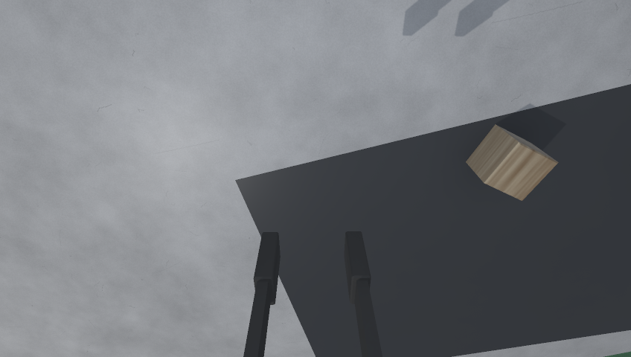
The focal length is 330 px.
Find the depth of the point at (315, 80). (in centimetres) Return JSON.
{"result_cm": 22.1}
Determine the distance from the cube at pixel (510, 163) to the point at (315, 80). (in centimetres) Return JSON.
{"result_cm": 13.9}
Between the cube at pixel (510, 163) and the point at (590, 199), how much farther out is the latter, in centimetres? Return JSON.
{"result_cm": 5.3}
